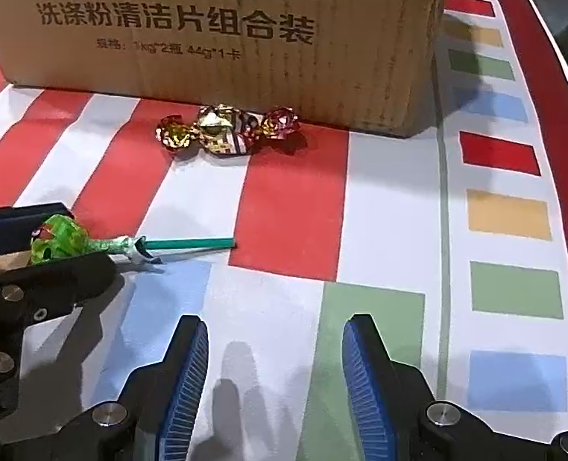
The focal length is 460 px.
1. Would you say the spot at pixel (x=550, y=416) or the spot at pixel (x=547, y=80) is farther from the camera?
The spot at pixel (x=547, y=80) is more distant.
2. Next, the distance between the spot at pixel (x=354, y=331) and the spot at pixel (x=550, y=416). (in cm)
Just about 9.1 centimetres.
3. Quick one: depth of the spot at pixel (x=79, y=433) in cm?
7.2 centimetres, roughly.
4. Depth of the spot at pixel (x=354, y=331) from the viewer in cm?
Maybe 11.4 centimetres.
